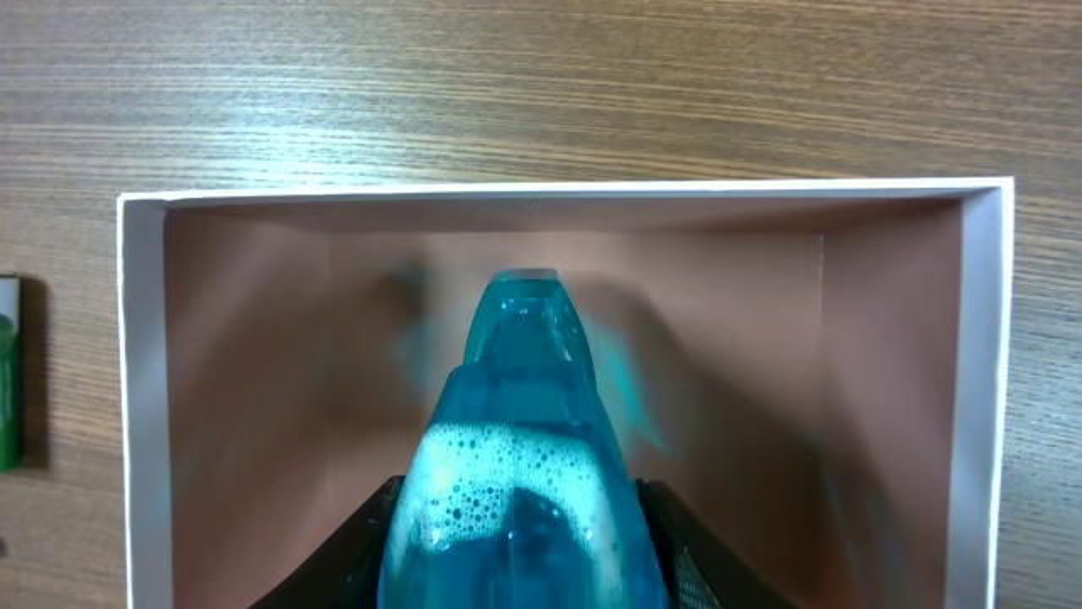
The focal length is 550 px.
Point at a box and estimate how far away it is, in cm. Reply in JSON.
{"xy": [795, 303], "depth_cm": 19.5}
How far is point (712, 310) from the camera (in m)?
0.199
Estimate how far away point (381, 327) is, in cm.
21.8
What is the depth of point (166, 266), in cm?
13.5
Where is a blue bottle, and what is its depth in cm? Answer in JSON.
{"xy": [550, 532], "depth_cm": 6.7}
